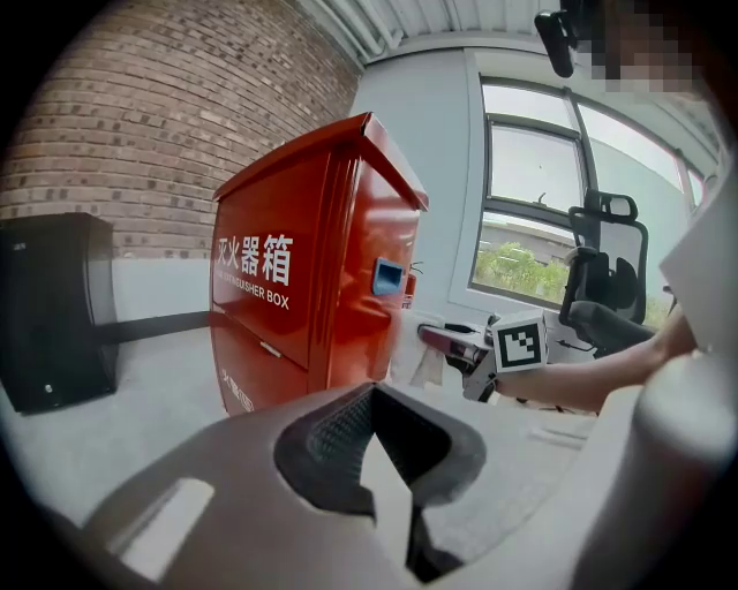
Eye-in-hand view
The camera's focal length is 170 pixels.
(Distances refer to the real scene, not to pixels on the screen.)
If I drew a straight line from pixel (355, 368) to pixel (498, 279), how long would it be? 53.8 inches
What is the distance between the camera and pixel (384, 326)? 8.7 inches
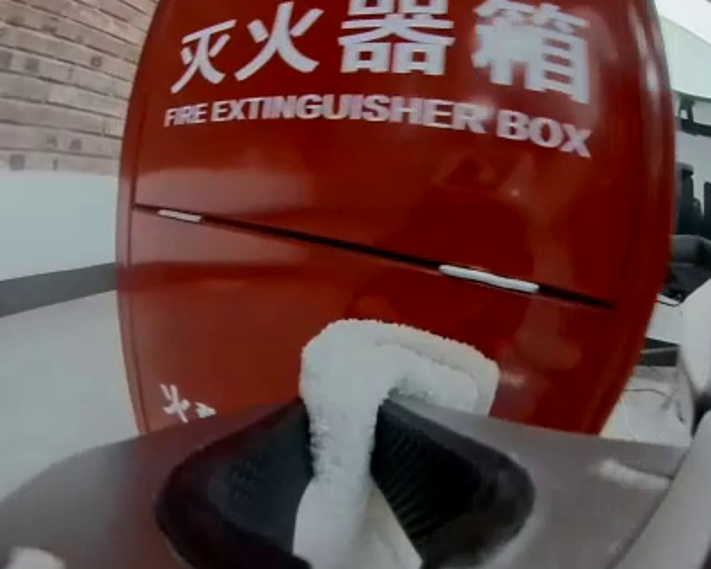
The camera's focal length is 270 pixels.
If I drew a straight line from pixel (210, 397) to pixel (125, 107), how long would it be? 36.5 inches
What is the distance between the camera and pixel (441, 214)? 4.0 inches
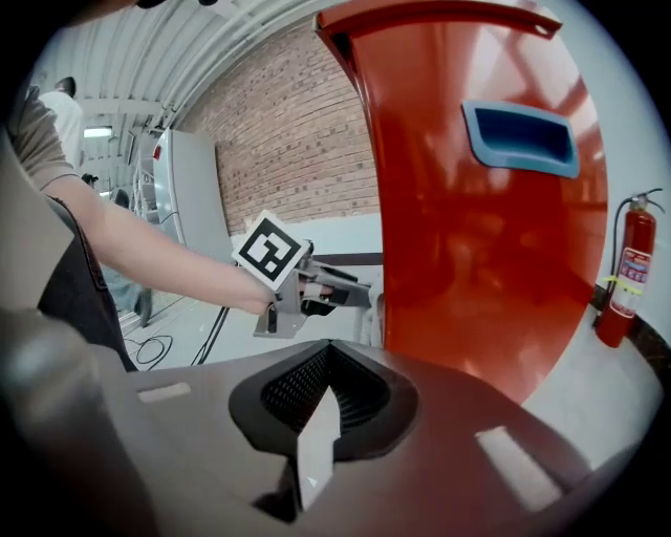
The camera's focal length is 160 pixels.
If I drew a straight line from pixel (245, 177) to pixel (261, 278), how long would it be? 63.5 inches
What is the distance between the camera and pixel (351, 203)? 41.4 inches
